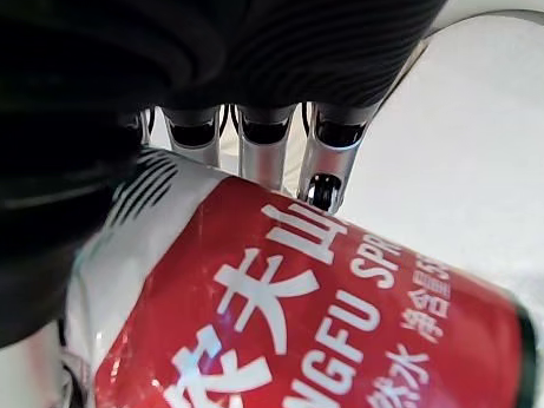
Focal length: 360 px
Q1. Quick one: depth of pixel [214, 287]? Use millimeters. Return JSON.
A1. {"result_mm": 72}

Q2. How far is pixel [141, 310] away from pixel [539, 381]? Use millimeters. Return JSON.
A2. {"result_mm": 76}

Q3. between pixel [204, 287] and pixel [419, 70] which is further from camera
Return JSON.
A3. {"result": "pixel [419, 70]"}

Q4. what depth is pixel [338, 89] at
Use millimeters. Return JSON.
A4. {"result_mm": 75}

